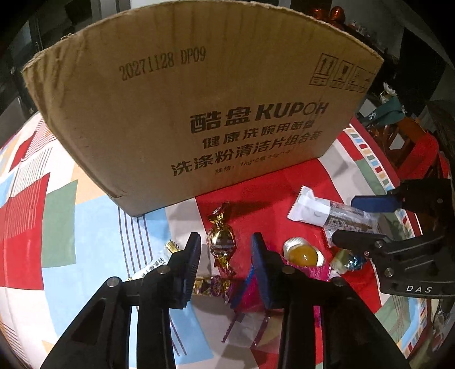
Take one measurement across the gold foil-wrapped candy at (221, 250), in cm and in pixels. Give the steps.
True span ≈ 5.7 cm
Edge pixels: (215, 209), (226, 274)
Apparent span = √((226 − 215)² + (274 − 209)²) = 66 px
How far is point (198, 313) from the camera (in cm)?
11.4
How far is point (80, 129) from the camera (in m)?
0.05
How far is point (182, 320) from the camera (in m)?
0.11
